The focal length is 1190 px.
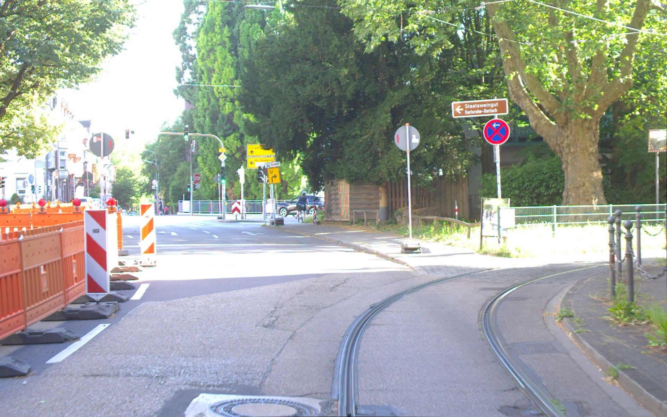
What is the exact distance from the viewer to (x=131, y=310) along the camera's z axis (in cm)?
1540

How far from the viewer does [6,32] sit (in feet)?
140

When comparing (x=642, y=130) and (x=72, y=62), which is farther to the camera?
(x=72, y=62)

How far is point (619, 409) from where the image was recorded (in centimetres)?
855

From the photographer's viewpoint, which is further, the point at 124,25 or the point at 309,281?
the point at 124,25

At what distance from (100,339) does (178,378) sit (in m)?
2.81

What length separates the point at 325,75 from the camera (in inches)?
1744

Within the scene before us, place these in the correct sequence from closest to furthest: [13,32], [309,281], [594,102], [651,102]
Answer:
[309,281] < [594,102] < [651,102] < [13,32]

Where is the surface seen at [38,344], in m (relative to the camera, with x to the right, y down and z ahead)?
(-2.90, 1.38, 11.80)

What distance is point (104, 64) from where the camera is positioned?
2197 inches

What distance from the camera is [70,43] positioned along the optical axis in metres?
47.1

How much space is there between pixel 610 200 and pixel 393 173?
878 cm

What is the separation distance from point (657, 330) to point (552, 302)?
445cm

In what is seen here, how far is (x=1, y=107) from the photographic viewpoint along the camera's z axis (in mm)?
54342

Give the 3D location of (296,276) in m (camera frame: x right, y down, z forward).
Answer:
(-0.63, 1.30, 21.66)

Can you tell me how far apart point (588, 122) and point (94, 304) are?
25021 mm

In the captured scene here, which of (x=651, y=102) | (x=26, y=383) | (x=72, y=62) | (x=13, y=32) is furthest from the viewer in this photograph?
(x=72, y=62)

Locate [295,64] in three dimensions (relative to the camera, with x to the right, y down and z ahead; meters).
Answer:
(-1.46, -5.64, 48.55)

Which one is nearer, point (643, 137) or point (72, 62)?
point (643, 137)

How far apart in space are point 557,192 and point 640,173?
569 centimetres

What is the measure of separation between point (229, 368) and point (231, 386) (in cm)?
85

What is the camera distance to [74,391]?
9132 millimetres

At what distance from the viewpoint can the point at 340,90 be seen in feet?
145
